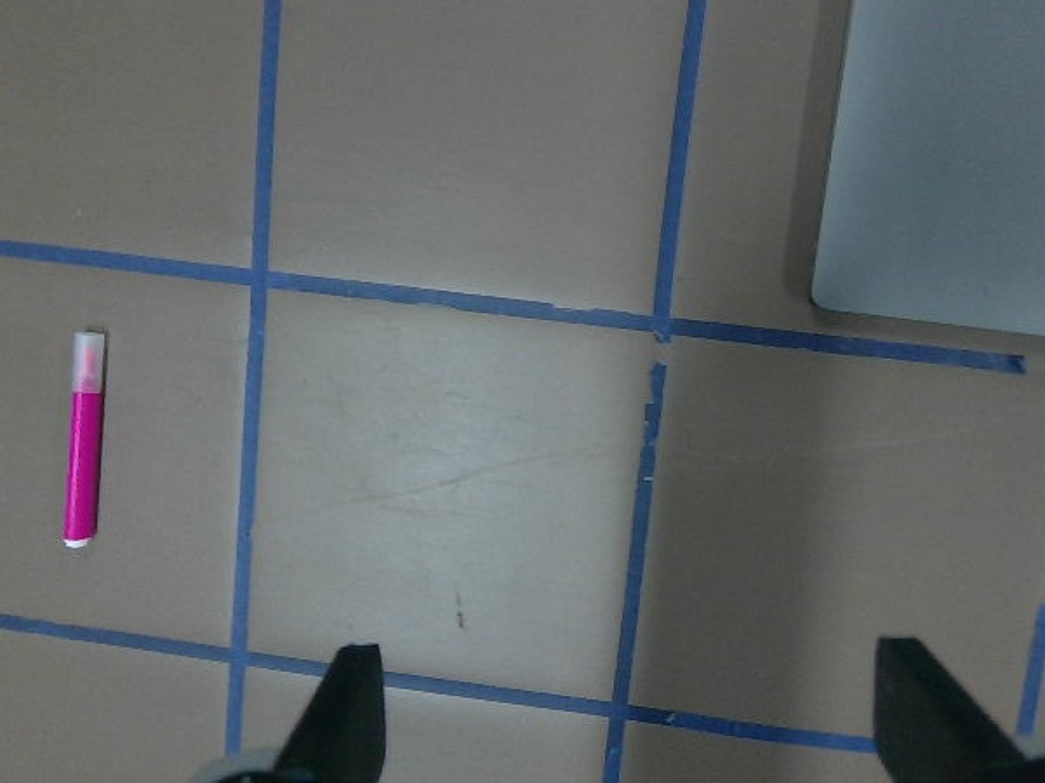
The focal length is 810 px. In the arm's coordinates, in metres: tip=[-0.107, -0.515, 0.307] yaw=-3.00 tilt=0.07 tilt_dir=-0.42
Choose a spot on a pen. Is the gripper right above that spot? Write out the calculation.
Pen: at (87, 409)
Where the gripper would land: (618, 425)
Gap right in the image ≈ -0.320 m
Gap up in the image ≈ 0.015 m
Image right, in the arm's axes = (cos(yaw), sin(yaw)) = (cos(-3.00), sin(-3.00)) = (-0.990, -0.141)
Image up, in the arm's axes = (-sin(yaw), cos(yaw)) = (0.141, -0.990)
Move = gap right · image right + gap up · image up = -0.320 · (-0.990, -0.141) + 0.015 · (0.141, -0.990) = (0.319, 0.030) m
Target = tip + move = (-0.107, -0.515) + (0.319, 0.030) = (0.212, -0.485) m
Length of the move = √(0.319² + 0.030²) = 0.320 m
Lined up (within 0.02 m)? 0.320 ≥ 0.02, so no
